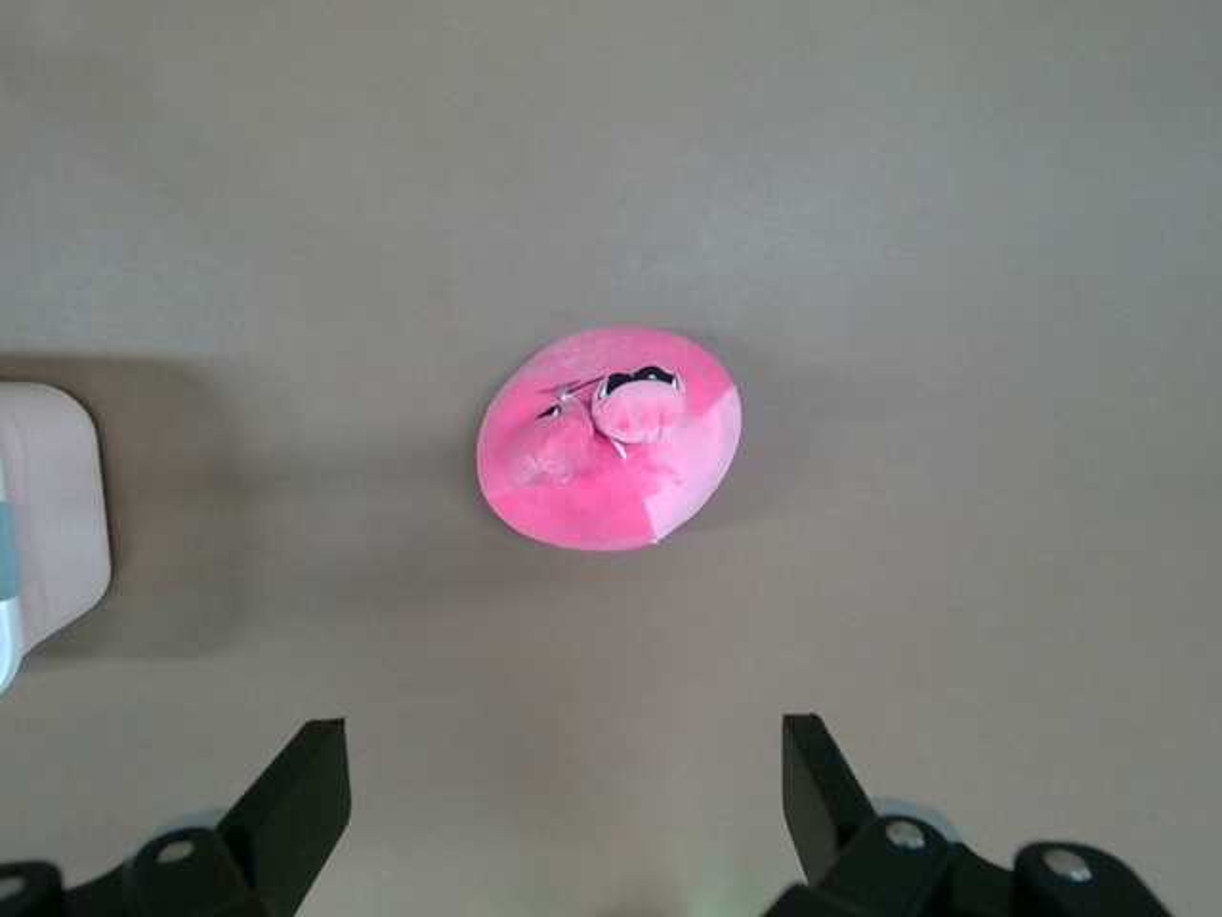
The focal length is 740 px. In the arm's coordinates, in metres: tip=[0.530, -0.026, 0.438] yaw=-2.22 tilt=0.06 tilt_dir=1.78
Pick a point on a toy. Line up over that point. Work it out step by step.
Toy: at (613, 465)
Where the gripper would land: (612, 480)
Gap right in the image ≈ 0.001 m
Gap up in the image ≈ 0.009 m
Image right, in the arm's axes = (cos(yaw), sin(yaw)) = (cos(-2.22), sin(-2.22)) = (-0.605, -0.797)
Image up, in the arm's axes = (-sin(yaw), cos(yaw)) = (0.797, -0.605)
Move = gap right · image right + gap up · image up = 0.001 · (-0.605, -0.797) + 0.009 · (0.797, -0.605) = (0.007, -0.006) m
Target = tip + move = (0.530, -0.026) + (0.007, -0.006) = (0.537, -0.032) m
Length of the move = √(0.007² + (-0.006)²) = 0.009 m
Lined up to begin with (within 0.02 m)? 0.009 < 0.02, so yes
